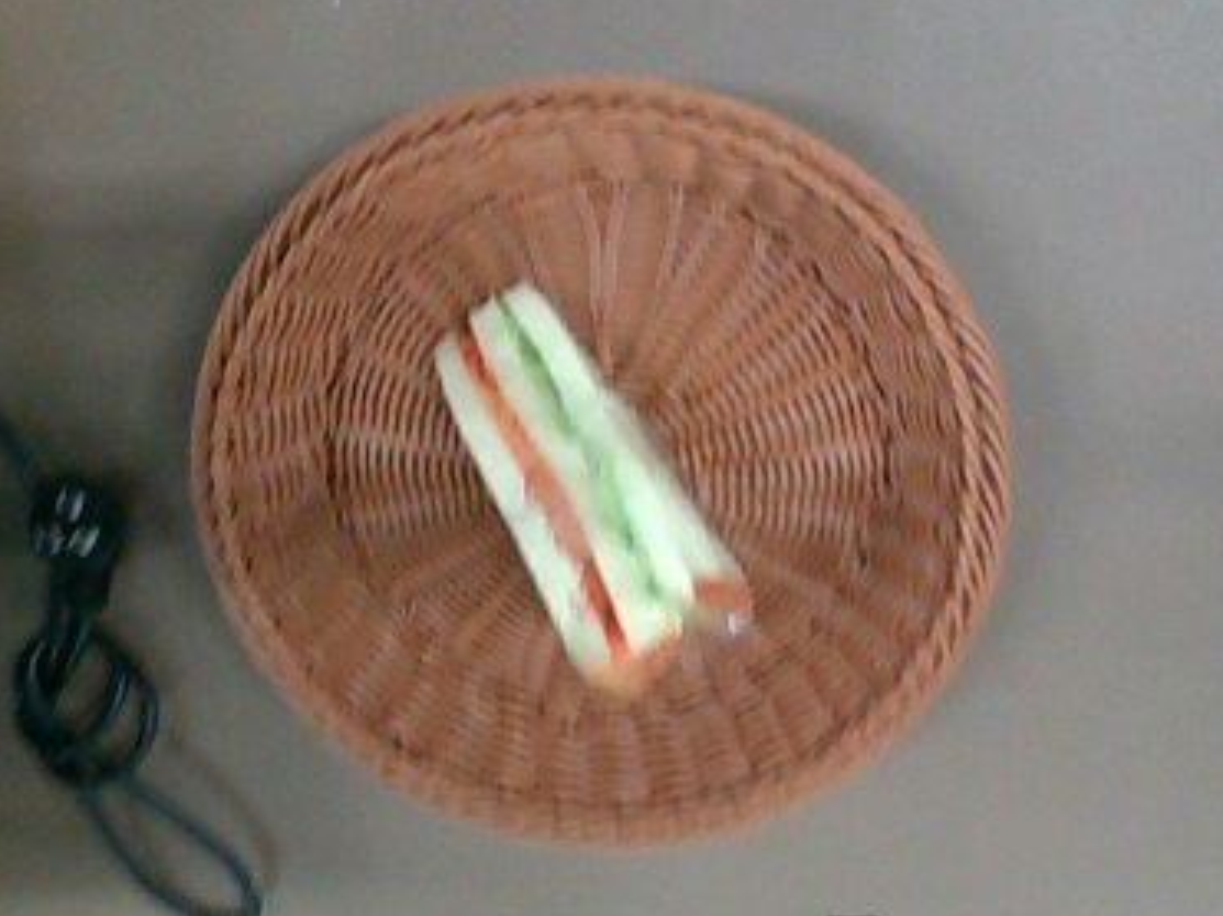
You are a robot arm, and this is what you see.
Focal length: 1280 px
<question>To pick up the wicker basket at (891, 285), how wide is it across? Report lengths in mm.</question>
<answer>Approx. 295 mm</answer>
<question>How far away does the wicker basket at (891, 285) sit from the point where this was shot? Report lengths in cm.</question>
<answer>Approx. 44.2 cm</answer>
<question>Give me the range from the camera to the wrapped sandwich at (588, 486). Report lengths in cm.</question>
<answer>Approx. 41.9 cm</answer>
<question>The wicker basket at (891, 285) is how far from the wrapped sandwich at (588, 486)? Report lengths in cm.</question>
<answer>Approx. 12.7 cm</answer>
